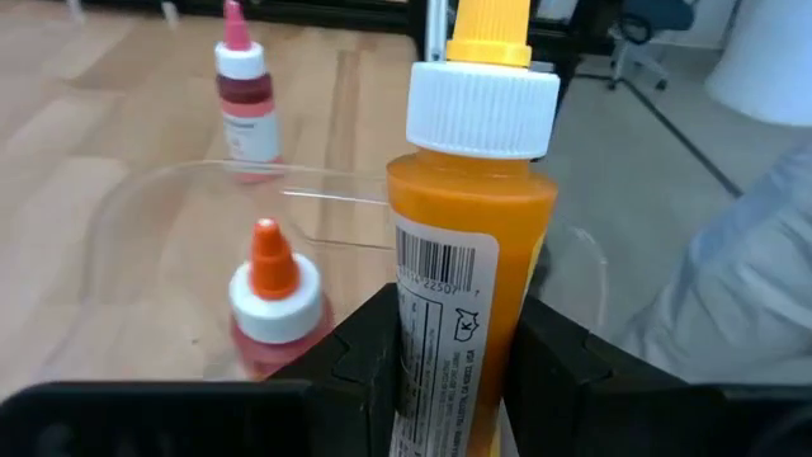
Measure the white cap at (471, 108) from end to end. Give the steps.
Physical size ≈ 2.6 cm
Endpoints: (409, 102), (553, 118)
Size in pixels = sqrt((553 - 409)^2 + (118 - 102)^2) = 145 px
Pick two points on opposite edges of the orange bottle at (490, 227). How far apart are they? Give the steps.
Physical size ≈ 2.7 cm
Endpoints: (397, 226), (544, 229)
Size in pixels = sqrt((544 - 397)^2 + (229 - 226)^2) = 147 px
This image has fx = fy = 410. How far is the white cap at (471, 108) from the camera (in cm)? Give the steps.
Distance from the camera = focal length * physical size / size in pixels = 410 * 2.6 / 145 = 7.4 cm
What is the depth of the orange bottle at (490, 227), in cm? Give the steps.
Distance from the camera = focal length * physical size / size in pixels = 410 * 2.7 / 147 = 7.5 cm
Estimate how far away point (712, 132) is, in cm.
233.2
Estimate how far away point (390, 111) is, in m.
0.415
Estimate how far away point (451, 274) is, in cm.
7.6
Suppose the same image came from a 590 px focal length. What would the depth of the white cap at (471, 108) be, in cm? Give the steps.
Distance from the camera = focal length * physical size / size in pixels = 590 * 2.6 / 145 = 10.6 cm
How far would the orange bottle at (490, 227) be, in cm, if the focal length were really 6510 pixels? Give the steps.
Distance from the camera = focal length * physical size / size in pixels = 6510 * 2.7 / 147 = 119.6 cm
